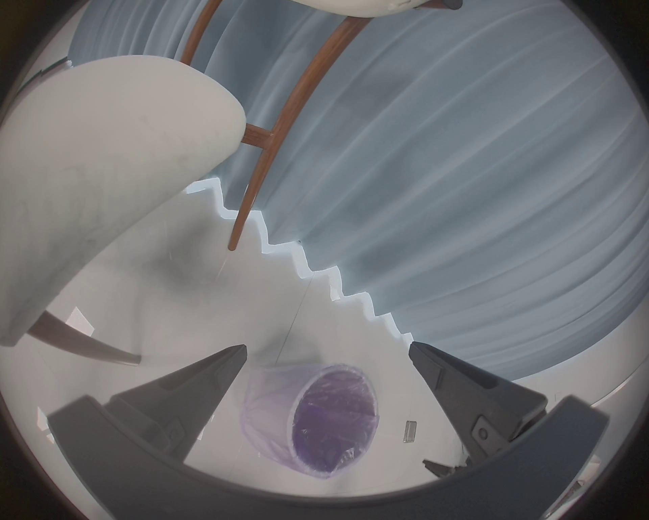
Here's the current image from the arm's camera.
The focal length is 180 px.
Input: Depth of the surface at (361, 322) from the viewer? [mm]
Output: I'd say 794 millimeters.
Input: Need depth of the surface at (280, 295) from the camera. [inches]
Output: Approximately 24.1 inches.
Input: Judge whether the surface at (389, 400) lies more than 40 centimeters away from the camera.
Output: yep
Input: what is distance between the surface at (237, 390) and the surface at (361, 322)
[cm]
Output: I get 58.6 centimeters.
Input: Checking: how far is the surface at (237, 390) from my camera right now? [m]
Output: The surface at (237, 390) sits about 0.390 meters away.
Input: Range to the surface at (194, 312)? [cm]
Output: I'd estimate 40.0 centimeters.
